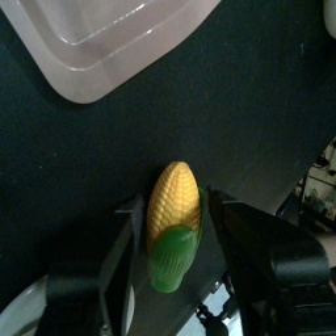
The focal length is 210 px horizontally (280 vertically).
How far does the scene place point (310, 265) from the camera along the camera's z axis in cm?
7.1

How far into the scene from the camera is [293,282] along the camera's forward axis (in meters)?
0.071

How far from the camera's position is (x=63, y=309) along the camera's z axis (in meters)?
0.070

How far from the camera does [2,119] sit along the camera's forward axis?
93mm

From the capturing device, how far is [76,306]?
70mm

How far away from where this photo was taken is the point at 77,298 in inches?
2.77

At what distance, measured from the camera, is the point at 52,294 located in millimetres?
70
